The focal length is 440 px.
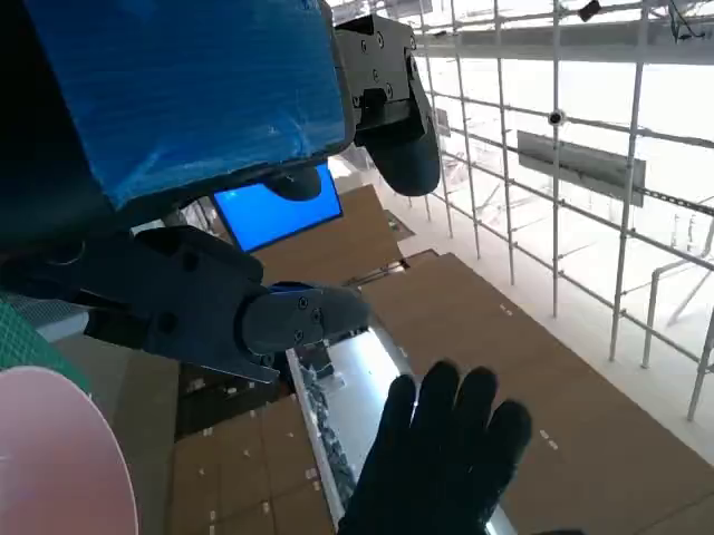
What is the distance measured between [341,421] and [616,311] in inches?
77.72

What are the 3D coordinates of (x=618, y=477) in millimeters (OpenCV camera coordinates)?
(1129, 891, 1858)

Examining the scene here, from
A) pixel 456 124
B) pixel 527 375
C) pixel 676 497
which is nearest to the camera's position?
pixel 676 497

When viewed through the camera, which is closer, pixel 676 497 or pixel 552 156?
pixel 676 497

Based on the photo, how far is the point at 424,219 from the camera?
5.072 m

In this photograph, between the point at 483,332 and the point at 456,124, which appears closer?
the point at 483,332

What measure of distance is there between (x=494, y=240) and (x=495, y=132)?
100.8cm

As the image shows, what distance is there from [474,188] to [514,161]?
679 millimetres

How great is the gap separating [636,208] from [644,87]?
70.1cm

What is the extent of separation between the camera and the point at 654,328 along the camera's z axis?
8.892ft

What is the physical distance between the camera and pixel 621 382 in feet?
8.524

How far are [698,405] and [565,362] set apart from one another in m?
0.726

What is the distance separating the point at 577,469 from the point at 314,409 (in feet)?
5.171

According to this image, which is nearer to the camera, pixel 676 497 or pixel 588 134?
pixel 676 497

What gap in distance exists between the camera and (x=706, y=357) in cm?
233.8

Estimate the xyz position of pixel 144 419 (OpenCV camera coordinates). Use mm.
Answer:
(-1177, 834, 2420)

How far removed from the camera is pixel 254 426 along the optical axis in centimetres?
273.0

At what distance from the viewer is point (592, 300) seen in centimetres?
319.7

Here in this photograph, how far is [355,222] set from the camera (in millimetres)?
4459

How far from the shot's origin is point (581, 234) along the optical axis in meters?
3.108

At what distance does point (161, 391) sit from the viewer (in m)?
2.776

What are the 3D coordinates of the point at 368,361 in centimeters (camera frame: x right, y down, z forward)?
(9.8, 68.2, 326.4)

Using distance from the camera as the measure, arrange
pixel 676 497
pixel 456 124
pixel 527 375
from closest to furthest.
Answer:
pixel 676 497 < pixel 527 375 < pixel 456 124
